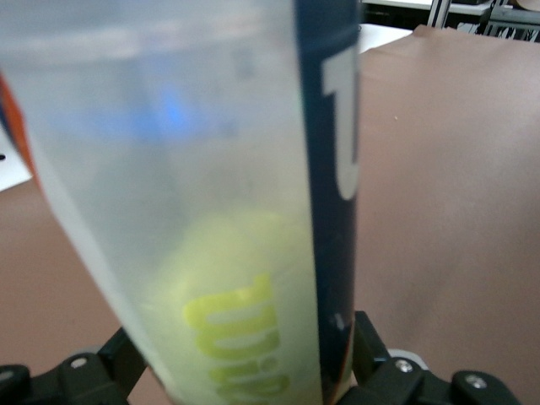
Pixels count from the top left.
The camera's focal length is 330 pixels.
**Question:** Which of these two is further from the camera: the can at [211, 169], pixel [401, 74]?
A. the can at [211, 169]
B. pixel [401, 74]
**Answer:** B. pixel [401, 74]

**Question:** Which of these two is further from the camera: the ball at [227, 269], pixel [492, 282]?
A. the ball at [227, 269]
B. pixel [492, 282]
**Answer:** B. pixel [492, 282]

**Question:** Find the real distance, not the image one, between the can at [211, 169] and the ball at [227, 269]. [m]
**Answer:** 0.025 meters

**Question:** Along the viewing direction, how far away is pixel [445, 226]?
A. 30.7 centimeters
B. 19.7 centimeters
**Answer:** A. 30.7 centimeters

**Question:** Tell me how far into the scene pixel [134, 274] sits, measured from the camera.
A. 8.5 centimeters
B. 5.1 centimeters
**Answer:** A. 8.5 centimeters

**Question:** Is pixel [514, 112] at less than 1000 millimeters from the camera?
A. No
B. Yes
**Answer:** B. Yes

